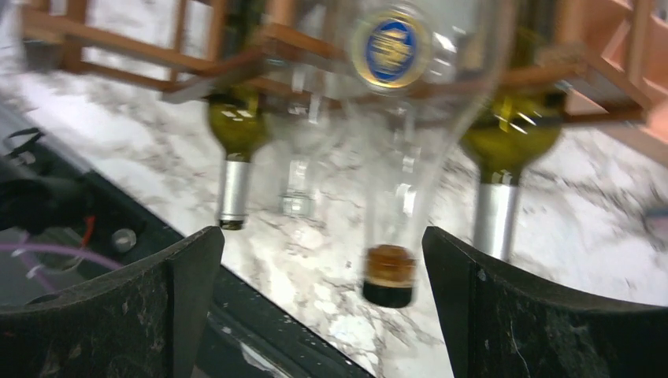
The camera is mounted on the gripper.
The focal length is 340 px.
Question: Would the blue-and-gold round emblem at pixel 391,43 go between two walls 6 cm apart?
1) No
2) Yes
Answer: 2)

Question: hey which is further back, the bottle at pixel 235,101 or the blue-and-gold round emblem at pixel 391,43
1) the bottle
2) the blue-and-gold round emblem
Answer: 1)

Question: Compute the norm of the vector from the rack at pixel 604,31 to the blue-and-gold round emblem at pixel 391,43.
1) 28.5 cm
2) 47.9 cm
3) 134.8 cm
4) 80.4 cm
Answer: 1)

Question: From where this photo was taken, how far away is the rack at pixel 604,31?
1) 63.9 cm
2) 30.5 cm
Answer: 2)

